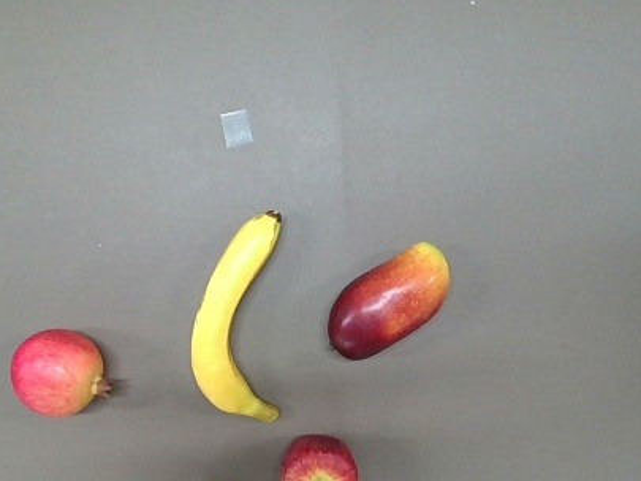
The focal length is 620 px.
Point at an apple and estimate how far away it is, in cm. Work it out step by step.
Pixel: (317, 477)
Edge pixels: (280, 477), (358, 477)
Apparent span = 358 - 280 = 78 px
Physical span: about 6.6 cm
Distance = focal length * physical span / apparent span = 620 * 6.6 / 78 = 52.5 cm
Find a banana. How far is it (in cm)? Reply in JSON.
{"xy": [225, 321], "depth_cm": 54.0}
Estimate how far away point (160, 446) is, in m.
0.58
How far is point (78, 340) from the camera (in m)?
0.54
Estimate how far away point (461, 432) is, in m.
0.57
